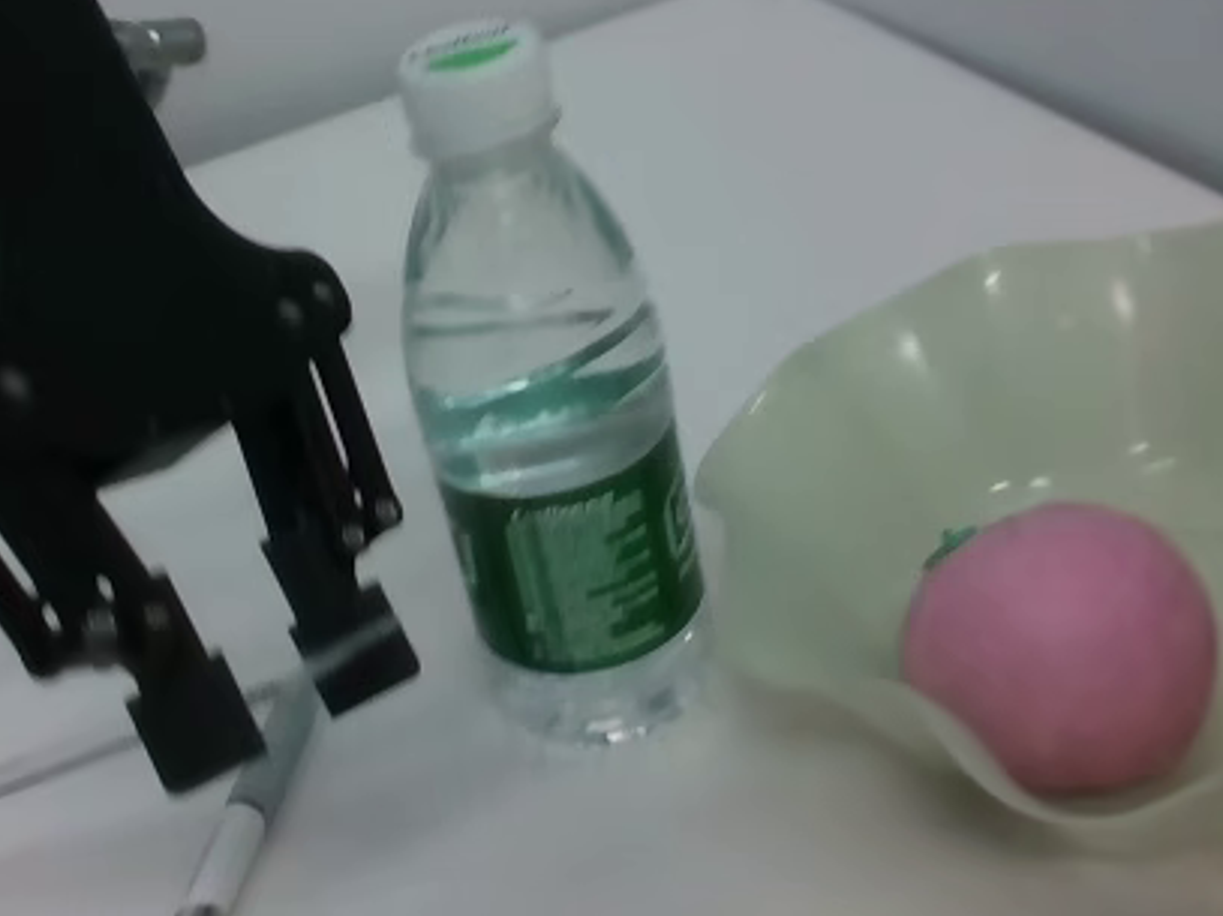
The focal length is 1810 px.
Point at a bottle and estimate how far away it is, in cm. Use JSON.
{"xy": [533, 343], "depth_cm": 39.9}
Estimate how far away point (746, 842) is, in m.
0.420
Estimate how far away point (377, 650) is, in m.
0.364
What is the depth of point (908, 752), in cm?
41.7
